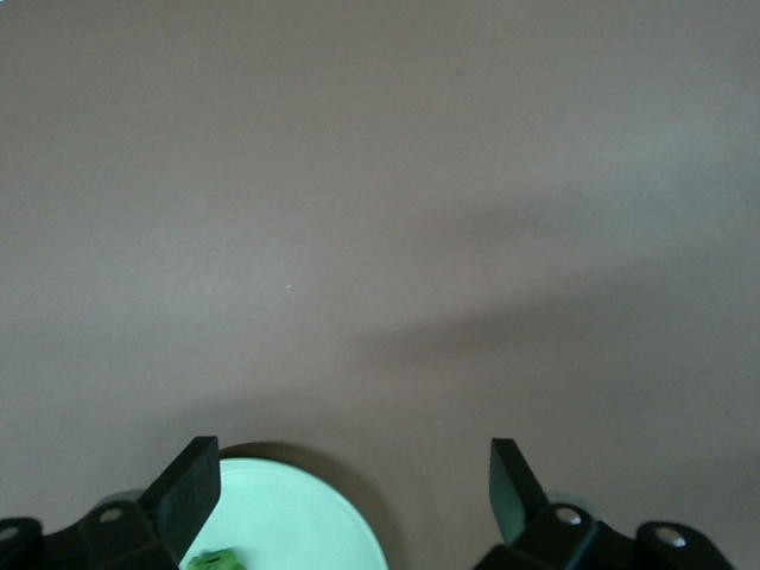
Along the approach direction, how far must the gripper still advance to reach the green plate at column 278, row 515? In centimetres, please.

16.1

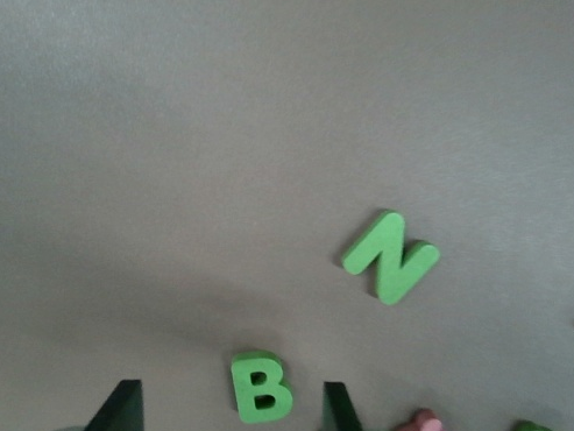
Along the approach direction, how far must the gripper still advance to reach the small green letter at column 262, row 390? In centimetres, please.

3.7

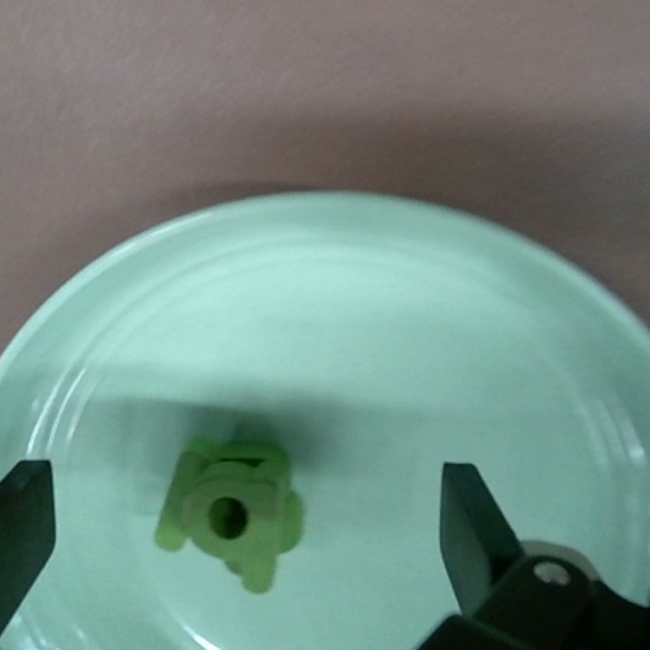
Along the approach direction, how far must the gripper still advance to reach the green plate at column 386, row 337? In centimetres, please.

1.7

